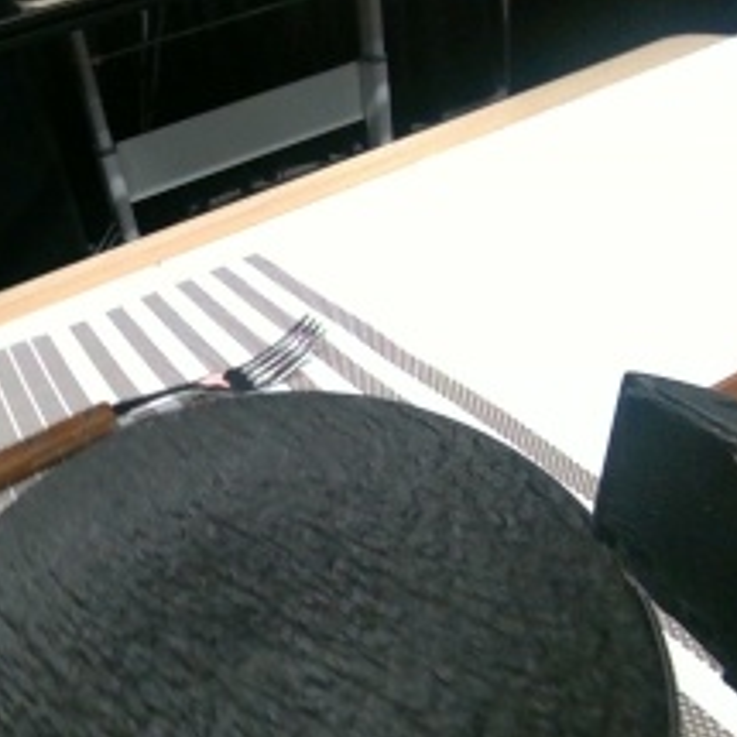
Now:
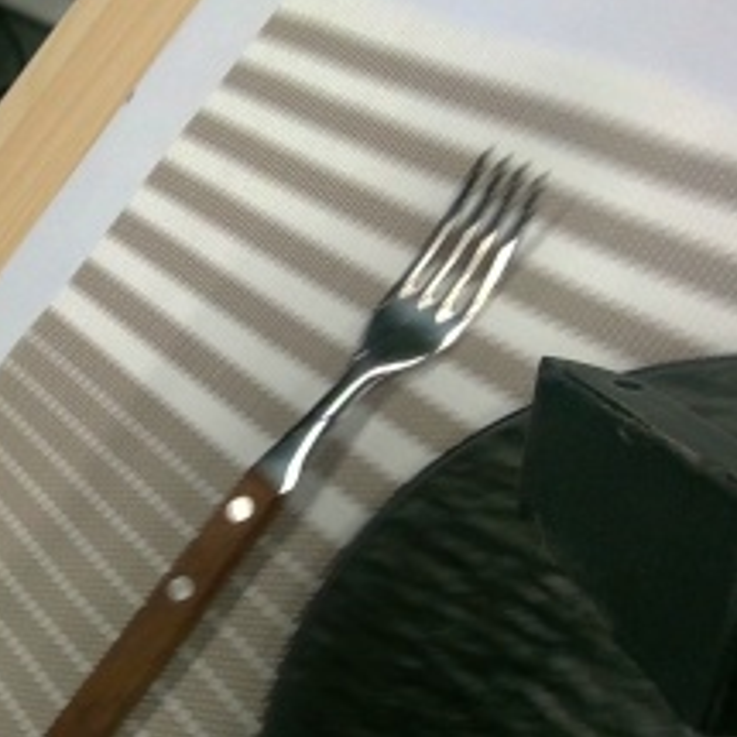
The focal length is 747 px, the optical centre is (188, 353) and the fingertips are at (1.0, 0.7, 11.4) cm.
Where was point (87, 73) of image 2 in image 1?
[144, 256]
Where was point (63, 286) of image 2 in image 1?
[63, 327]
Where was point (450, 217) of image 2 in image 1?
[277, 344]
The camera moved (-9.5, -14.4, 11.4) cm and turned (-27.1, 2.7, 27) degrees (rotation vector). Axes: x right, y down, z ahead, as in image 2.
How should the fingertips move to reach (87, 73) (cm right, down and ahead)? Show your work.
In image 1: (144, 256)
Lens distortion: small
Corrected for the turn = (144, 256) rotated by (27.1, -2.7, -27) degrees = (-43, -96)
Parallax in y = -96 - 73 = -169 px
Pixels from centre = -96 - 353 = -449 px
Depth = (focal length × move down - pixels from centre × move ahead) / parallax = (747 × (-14.4) - (-449) × 11.4) / (-169) = (-10756.8 - (-5118.6)) / (-169) = -5638.2 / (-169) = 33.4 cm
Right of the camera = (x - centre x) × depth / focal length = (87 - 188) × 33.4 / 747 = -4.5 cm
Down from the camera = (y - centre y) × depth / focal length = (73 - 353) × 33.4 / 747 = -12.5 cm
From the fingertips = (right, down, depth) - fingertips = (-4.5, -12.5, 33.4) - (1.0, 0.7, 11.4) = (-5.5, -13.2, 22.0) cm
Between the fingers? no
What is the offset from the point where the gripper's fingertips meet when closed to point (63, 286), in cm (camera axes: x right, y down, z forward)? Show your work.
In image 1: (63, 327)
Lens distortion: small
Corrected for the turn = (63, 327) rotated by (27.1, -2.7, -27) degrees = (-78, 33)
Parallax in y = 33 - 286 = -253 px
Pixels from centre = 33 - 353 = -320 px
Depth = (focal length × move down - pixels from centre × move ahead) / parallax = (747 × (-14.4) - (-320) × 11.4) / (-253) = (-10756.8 - (-3648)) / (-253) = -7108.8 / (-253) = 28.1 cm
Right of the camera = (x - centre x) × depth / focal length = (63 - 188) × 28.1 / 747 = -4.7 cm
Down from the camera = (y - centre y) × depth / focal length = (286 - 353) × 28.1 / 747 = -2.5 cm
From the fingertips = (right, down, depth) - fingertips = (-4.7, -2.5, 28.1) - (1.0, 0.7, 11.4) = (-5.7, -3.2, 16.7) cm
Between the fingers? no
